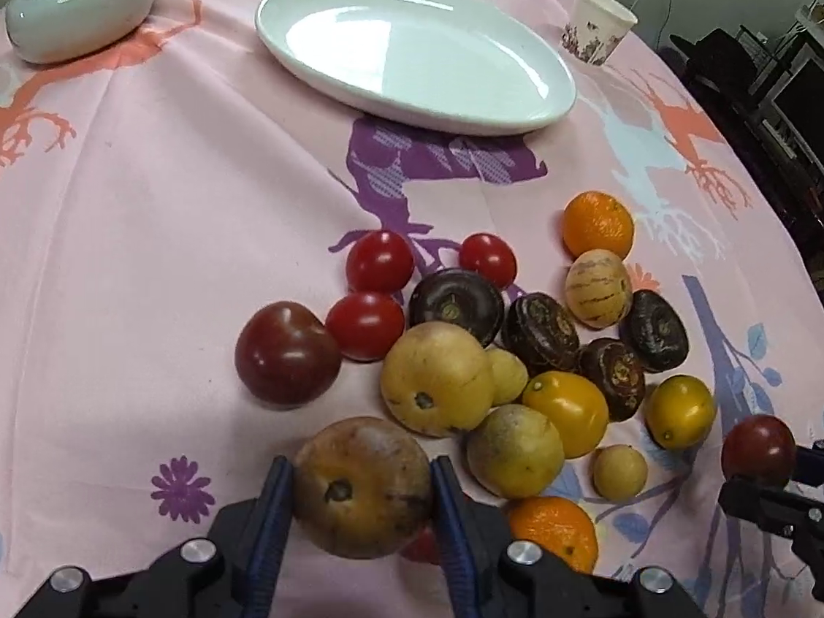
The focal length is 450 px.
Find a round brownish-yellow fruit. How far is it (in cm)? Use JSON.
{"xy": [364, 500], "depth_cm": 11.0}
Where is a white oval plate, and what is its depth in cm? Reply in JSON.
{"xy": [418, 54], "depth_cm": 30.6}
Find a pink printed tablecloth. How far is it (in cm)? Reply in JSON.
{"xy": [104, 269], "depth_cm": 19.0}
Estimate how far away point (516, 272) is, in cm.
21.0
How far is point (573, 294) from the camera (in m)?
0.217
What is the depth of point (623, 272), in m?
0.208
